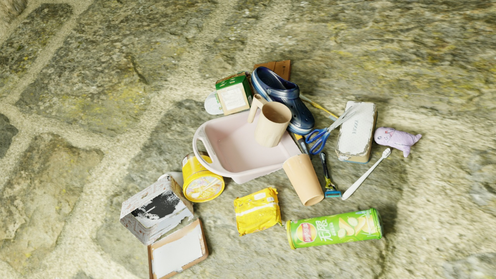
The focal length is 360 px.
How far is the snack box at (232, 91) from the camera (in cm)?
105.4
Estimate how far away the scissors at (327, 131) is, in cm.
97.8
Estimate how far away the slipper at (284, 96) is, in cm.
103.0
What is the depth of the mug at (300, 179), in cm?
93.6
